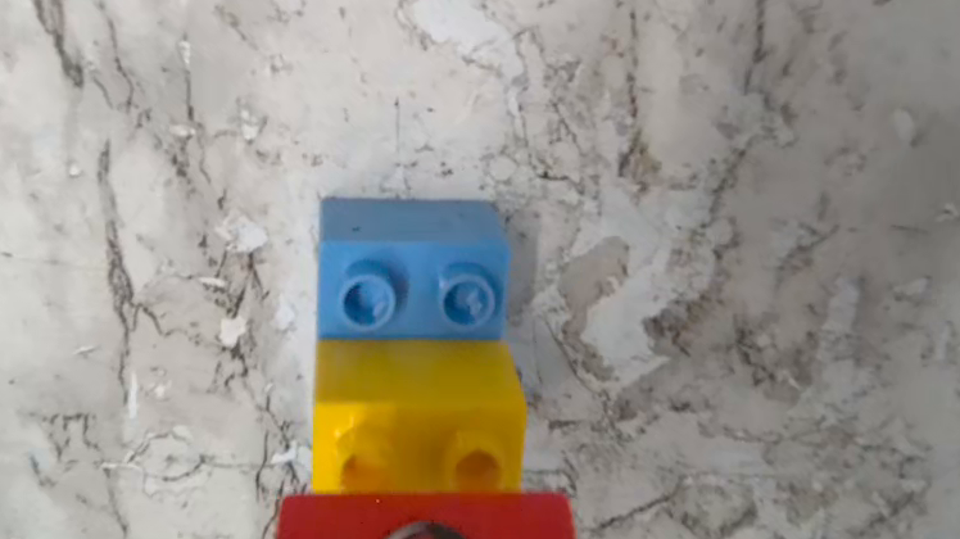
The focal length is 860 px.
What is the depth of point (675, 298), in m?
0.17
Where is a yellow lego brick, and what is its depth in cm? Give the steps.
Position in the image: (419, 403)
Edges: (313, 415), (525, 415)
Size in the image = 525 - 313 = 212 px
Real size ≈ 3.2 cm
Depth = focal length · real size / size in the image = 860 · 3.2 / 212 = 13.0 cm
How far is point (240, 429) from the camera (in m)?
0.17
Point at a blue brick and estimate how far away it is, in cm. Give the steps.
Position in the image: (411, 254)
Edges: (320, 268), (508, 268)
Size in the image = 508 - 320 = 188 px
Real size ≈ 3.1 cm
Depth = focal length · real size / size in the image = 860 · 3.1 / 188 = 14.2 cm
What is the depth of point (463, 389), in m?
0.13
